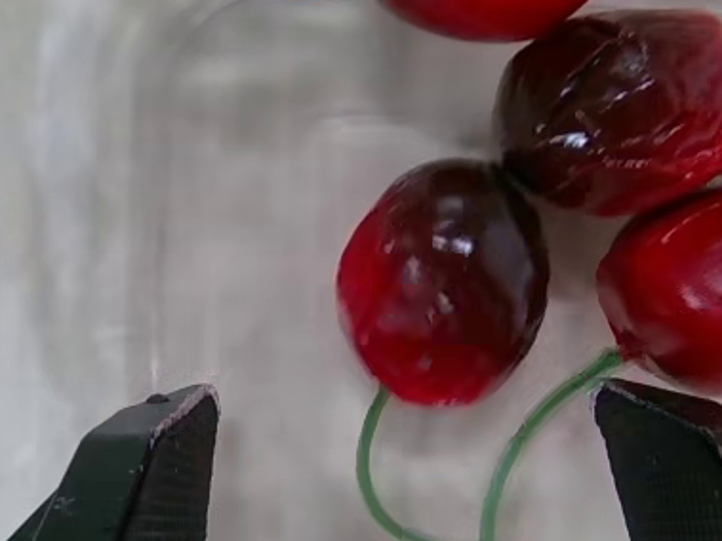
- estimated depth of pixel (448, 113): 4.3 inches.
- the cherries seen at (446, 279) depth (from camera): 3.6 inches.
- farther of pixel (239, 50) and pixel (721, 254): Pixel (239, 50).
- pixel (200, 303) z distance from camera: 4.4 inches.
